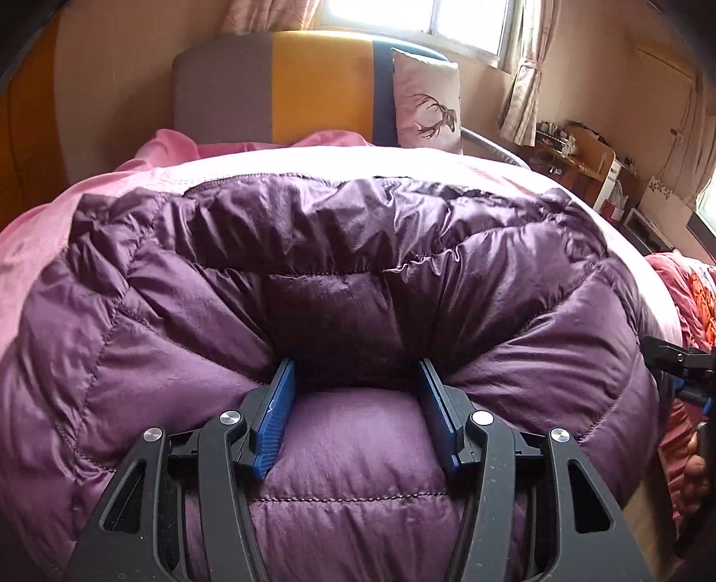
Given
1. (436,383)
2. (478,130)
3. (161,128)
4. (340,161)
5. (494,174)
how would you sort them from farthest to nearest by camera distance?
(478,130)
(161,128)
(494,174)
(340,161)
(436,383)

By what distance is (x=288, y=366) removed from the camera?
106 mm

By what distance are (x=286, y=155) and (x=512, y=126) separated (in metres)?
1.627

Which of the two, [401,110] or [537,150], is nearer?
[401,110]

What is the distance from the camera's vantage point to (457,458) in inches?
2.46

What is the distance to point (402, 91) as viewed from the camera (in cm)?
84.1

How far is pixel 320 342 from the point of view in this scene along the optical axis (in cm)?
11.0

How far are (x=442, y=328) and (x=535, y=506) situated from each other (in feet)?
0.260

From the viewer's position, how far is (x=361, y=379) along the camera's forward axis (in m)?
0.115

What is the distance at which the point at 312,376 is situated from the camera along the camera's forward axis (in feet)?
0.377

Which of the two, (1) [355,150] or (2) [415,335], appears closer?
(2) [415,335]

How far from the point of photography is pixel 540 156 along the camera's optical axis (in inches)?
57.97

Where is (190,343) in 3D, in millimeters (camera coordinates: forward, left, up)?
(95, 67, -17)

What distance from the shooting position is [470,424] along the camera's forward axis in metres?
0.070

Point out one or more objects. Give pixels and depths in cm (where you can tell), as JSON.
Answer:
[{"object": "deer-print pillow", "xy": [430, 99], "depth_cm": 84.4}, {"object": "orange-pink quilt", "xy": [685, 286]}, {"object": "pink bed cover", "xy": [40, 250]}, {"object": "cluttered desk", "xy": [581, 152]}]

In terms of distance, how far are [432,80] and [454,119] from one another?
0.195 m

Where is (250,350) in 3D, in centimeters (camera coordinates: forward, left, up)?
(10.6, 4.5, -2.1)
